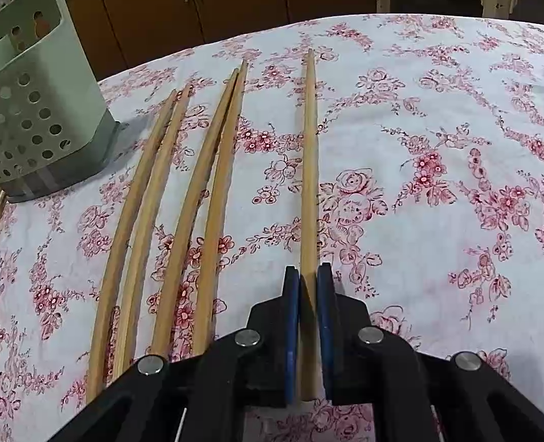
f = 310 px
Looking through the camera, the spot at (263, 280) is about 13.7 cm away.
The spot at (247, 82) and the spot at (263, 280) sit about 17.3 cm from each other.
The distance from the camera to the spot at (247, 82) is 24.0 cm.
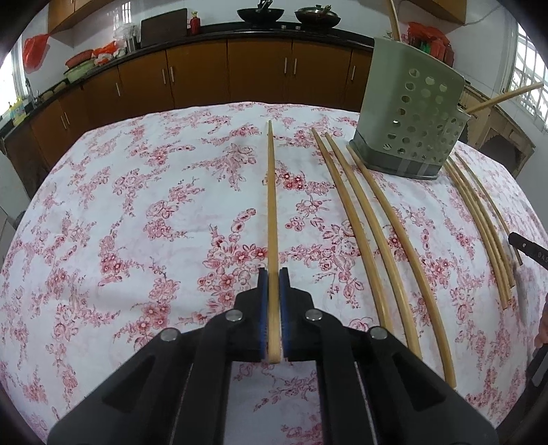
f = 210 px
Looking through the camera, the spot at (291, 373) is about 9.5 cm away.
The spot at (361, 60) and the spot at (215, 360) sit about 152.6 cm from each other.
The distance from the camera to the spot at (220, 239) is 14.7 cm.
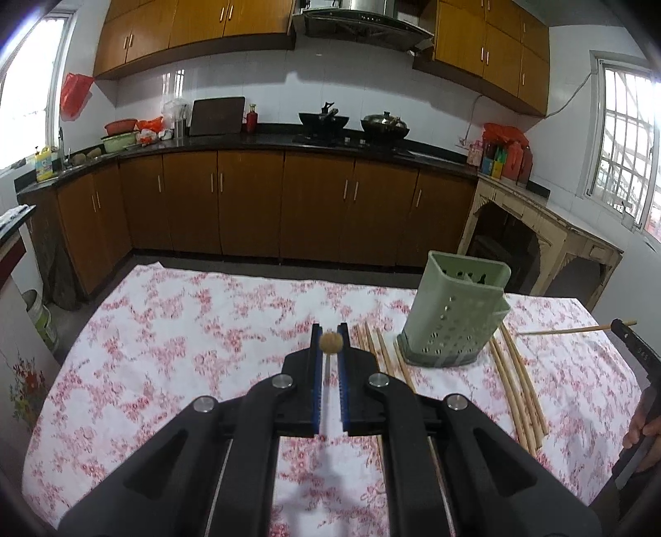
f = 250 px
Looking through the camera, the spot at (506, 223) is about 147.6 cm away.
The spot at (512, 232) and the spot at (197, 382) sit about 193.7 cm from each other.
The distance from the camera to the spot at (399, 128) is 135.6 cm.
